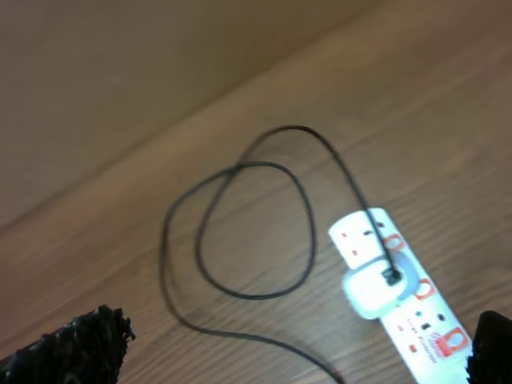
Left/right offset of the white adaptor with respect to the end effector?
[A] left: 10.1cm [B] right: 10.1cm
[B] right: 10.1cm
How far must I push the gripper forward so the fingertips line up with the white adaptor?
[A] 32.0cm [B] 48.9cm [C] 20.9cm [D] 74.7cm
[C] 20.9cm
